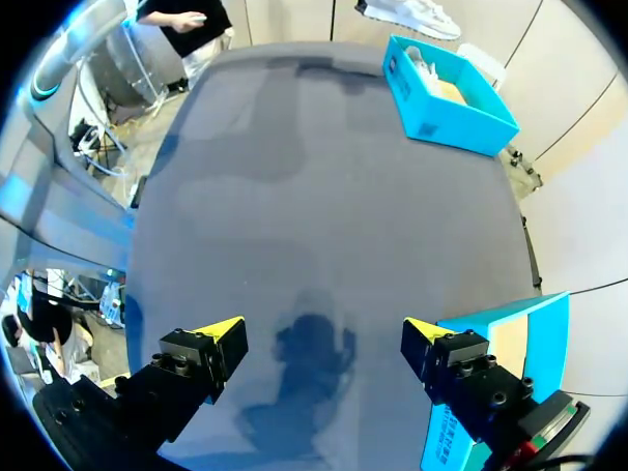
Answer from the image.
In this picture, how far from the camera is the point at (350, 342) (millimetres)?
About 321 millimetres
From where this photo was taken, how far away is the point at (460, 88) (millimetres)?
About 516 millimetres
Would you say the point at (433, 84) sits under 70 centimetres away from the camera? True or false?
True
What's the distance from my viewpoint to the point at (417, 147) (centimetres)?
About 44.0 centimetres
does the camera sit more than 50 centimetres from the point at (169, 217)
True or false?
False
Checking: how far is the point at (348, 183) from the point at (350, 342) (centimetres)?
About 28.6 centimetres
